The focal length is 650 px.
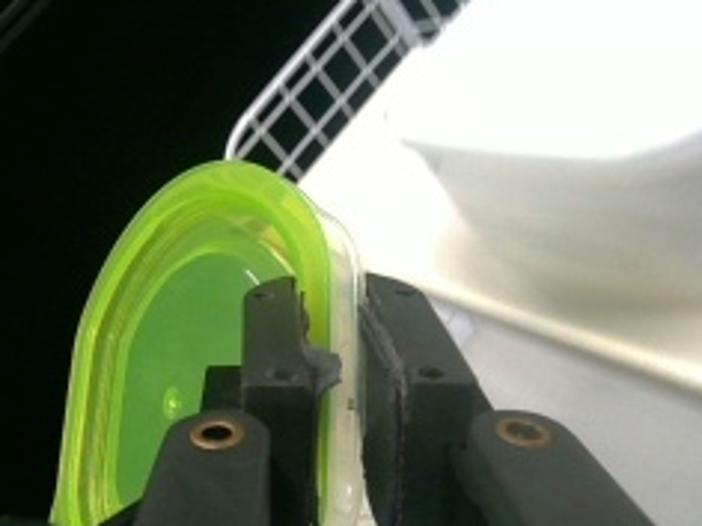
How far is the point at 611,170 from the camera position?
15.8 centimetres

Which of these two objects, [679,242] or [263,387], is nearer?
[263,387]

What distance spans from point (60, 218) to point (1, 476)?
0.52 meters

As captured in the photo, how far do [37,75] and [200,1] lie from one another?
0.32 m

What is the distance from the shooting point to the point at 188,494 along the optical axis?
0.200ft

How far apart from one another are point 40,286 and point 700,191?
1.15 metres

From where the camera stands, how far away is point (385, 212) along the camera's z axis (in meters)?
0.31

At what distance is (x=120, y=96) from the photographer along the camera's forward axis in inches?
43.84

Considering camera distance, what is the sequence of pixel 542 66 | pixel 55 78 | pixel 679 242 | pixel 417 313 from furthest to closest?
pixel 55 78 → pixel 542 66 → pixel 679 242 → pixel 417 313

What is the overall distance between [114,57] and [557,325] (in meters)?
1.07

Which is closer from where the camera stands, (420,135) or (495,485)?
(495,485)

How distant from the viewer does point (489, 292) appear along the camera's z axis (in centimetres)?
23.6

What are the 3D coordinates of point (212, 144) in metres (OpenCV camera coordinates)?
(-0.268, -0.228, 1.232)

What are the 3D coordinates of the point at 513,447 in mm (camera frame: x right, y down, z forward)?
(17, 20, 71)

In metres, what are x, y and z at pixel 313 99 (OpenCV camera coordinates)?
(-0.068, -0.281, 1.128)

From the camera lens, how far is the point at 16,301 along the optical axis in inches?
42.97

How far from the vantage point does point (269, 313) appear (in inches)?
4.03

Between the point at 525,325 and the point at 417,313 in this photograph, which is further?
the point at 525,325

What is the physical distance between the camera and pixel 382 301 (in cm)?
10.5

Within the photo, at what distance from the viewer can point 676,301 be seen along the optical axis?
0.19 meters

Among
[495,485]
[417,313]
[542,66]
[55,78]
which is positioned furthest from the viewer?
[55,78]

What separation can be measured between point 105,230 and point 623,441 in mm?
1017

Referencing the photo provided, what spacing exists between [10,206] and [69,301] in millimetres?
204
